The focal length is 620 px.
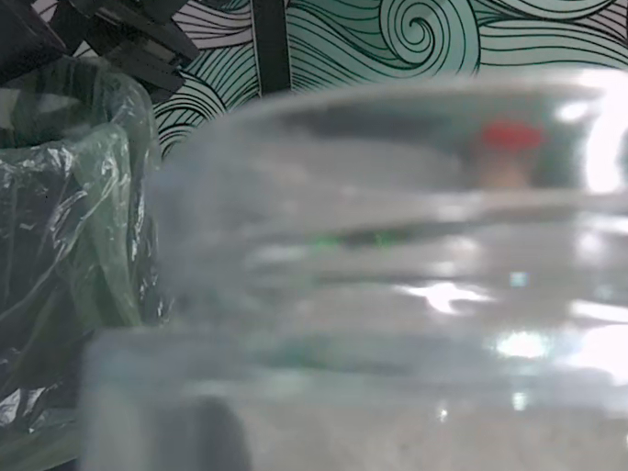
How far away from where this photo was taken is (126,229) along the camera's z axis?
0.325 meters

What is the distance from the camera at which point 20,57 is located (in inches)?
11.73

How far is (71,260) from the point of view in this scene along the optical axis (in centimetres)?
30.2

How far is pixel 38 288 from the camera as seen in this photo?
29.6cm

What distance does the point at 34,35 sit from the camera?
0.293m

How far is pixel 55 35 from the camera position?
30.4 centimetres

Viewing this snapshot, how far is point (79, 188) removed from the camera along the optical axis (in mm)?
297

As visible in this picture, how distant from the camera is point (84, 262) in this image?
30.5 cm
